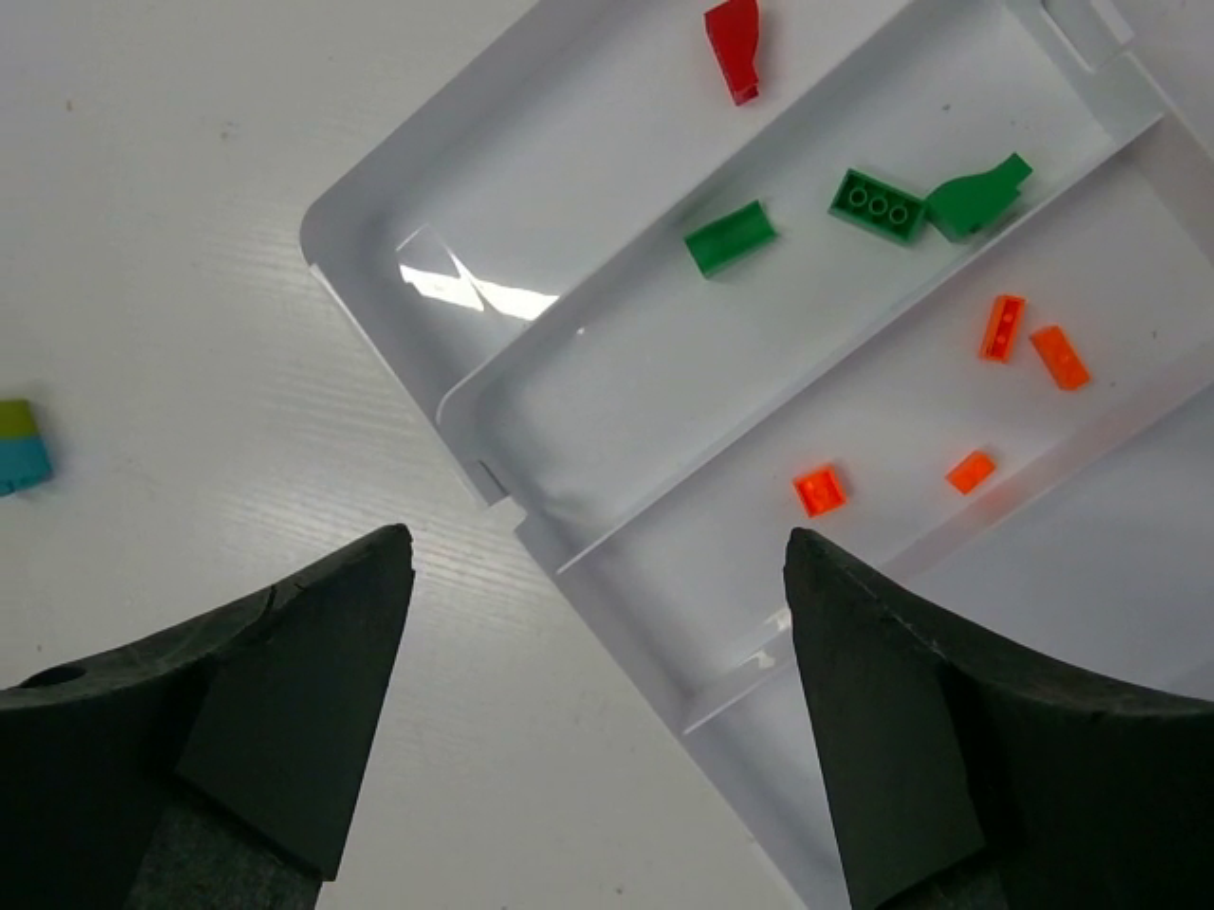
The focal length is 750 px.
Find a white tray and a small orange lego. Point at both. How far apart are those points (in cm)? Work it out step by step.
White tray: pixel (609, 389), depth ≈ 30.9 cm
Small orange lego: pixel (820, 491), depth ≈ 29.3 cm
Gap in the image plane ≈ 9.3 cm
Depth gap = 30.9 - 29.3 = 1.6 cm
Total distance = √(gap in the image plane² + depth gap²) = √(9.3² + 1.6²) = 9.4 cm
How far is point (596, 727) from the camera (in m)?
0.333
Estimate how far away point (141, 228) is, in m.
0.341
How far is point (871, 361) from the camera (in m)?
0.289
